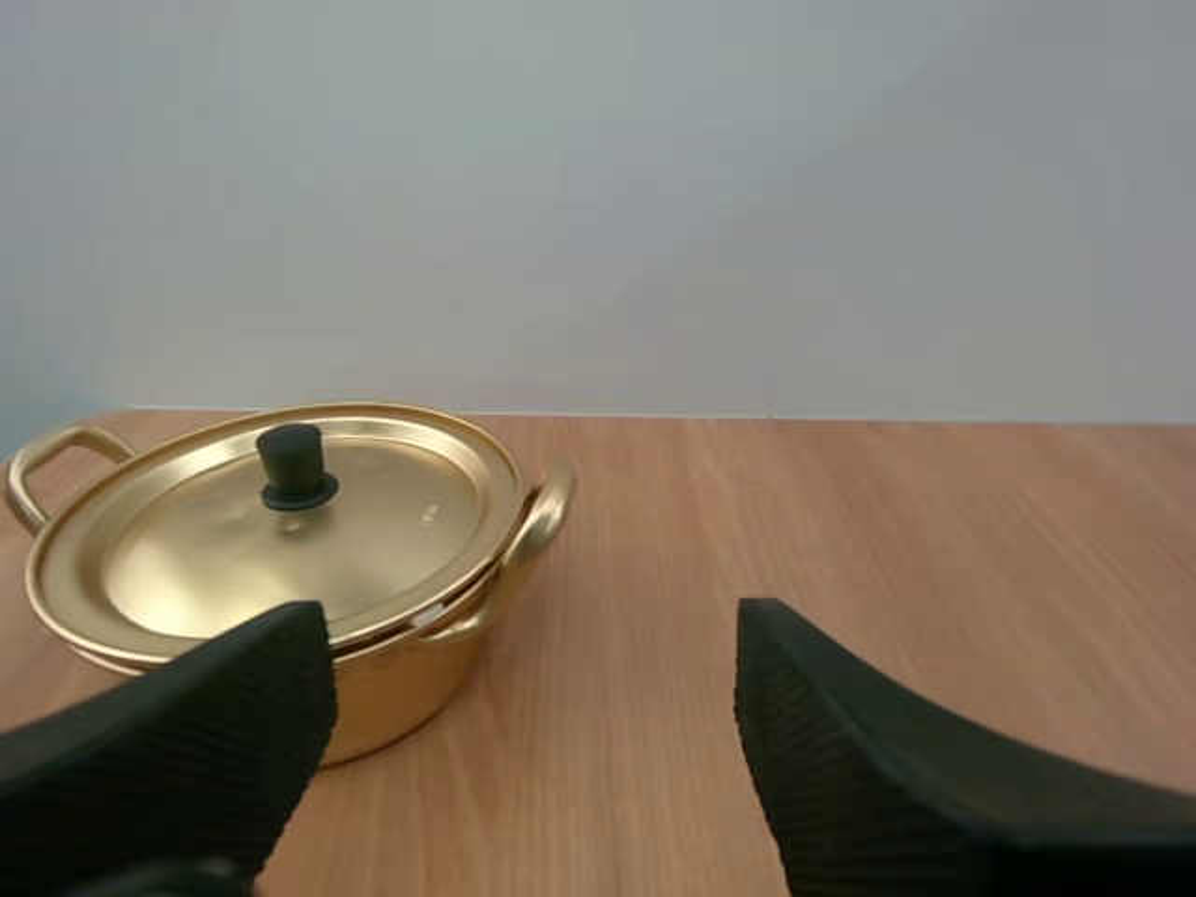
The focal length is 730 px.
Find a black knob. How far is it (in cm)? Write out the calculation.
Position in the image: (292, 466)
Opposite edges: (292, 425), (302, 509)
Size in the image = √((302 - 292)² + (509 - 425)²) = 85 px
Actual size ≈ 3.1 cm
Depth = focal length · actual size / size in the image = 730 · 3.1 / 85 = 26.6 cm
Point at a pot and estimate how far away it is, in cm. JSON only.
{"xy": [395, 679], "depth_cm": 24.2}
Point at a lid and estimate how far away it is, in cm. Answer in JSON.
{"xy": [384, 512], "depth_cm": 26.8}
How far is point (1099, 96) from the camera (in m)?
0.408
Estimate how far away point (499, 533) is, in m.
0.248
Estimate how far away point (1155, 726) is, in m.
0.284
